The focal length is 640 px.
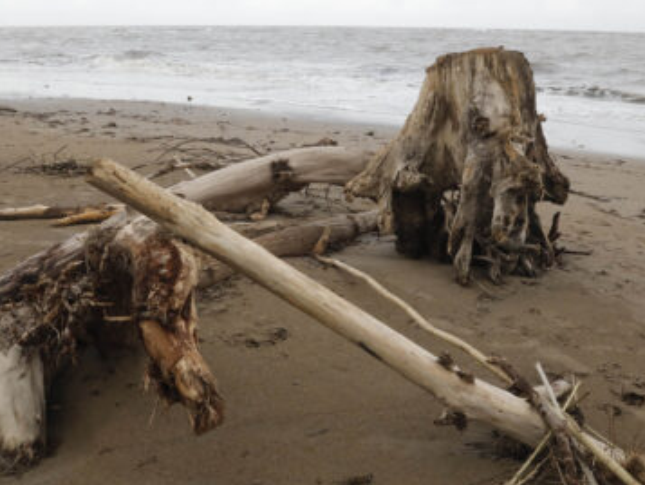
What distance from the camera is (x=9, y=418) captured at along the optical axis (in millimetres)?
2225

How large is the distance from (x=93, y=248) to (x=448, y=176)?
2.31 m

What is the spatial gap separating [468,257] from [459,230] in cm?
17

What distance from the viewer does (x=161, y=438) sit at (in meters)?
2.33

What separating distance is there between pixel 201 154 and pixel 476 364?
4477 millimetres

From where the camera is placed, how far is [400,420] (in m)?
2.52

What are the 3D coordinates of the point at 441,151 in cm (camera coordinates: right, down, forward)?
(72, -56, 396)

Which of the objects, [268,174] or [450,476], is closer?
[450,476]

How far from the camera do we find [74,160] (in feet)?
19.9

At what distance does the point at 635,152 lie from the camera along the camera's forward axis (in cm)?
936

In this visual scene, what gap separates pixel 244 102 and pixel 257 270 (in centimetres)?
1222

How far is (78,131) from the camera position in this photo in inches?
326

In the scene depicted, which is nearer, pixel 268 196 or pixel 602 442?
pixel 602 442

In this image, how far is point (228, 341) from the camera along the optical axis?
3.01 meters

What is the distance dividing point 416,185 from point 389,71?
17916 mm

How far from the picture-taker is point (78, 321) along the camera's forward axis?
8.01ft

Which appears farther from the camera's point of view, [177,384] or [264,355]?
[264,355]

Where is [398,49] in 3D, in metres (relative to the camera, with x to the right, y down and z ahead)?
(3.58, -9.18, 30.50)

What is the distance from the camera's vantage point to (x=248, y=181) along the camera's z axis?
4330 millimetres

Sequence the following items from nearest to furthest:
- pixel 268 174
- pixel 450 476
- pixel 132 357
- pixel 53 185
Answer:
pixel 450 476 < pixel 132 357 < pixel 268 174 < pixel 53 185

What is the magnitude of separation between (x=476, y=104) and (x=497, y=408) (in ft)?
6.85

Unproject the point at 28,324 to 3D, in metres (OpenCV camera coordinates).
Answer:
(-1.12, 0.31, 2.38)

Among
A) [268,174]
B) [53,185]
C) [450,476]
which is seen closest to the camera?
[450,476]
